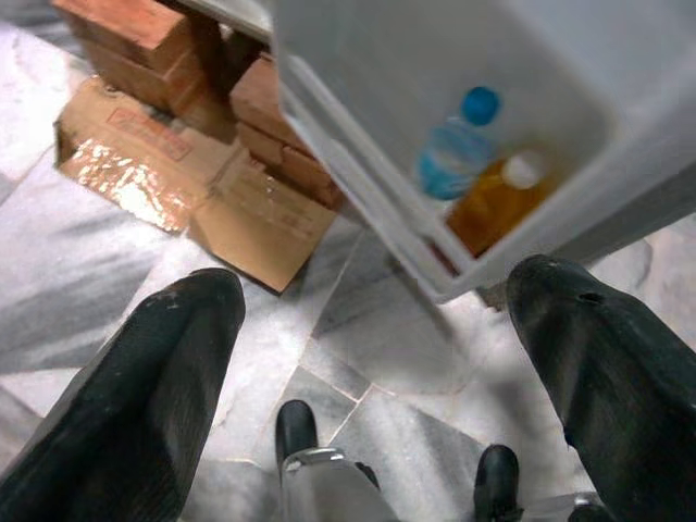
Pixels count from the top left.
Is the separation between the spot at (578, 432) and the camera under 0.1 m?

Yes.

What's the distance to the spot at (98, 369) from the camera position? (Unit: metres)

0.060

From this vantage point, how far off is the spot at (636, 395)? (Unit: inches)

2.5

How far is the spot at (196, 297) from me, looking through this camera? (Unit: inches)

3.0

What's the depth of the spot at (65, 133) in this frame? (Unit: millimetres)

848

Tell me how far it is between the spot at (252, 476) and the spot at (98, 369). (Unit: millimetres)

712

